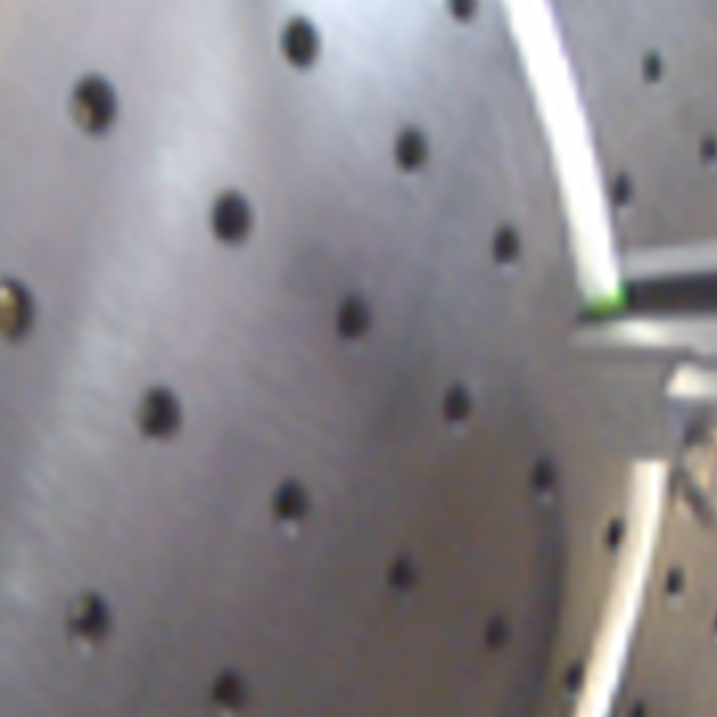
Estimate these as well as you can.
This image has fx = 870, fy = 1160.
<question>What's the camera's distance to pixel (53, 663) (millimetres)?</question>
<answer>~116 mm.</answer>
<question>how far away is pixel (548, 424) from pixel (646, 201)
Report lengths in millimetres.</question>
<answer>~45 mm.</answer>
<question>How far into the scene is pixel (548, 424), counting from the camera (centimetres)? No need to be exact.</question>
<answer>~16 cm.</answer>
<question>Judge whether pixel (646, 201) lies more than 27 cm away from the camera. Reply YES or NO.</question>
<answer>NO.</answer>
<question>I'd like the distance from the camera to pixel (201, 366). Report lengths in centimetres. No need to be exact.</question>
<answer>~13 cm.</answer>
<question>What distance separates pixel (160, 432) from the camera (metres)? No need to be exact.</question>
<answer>~0.13 m.</answer>
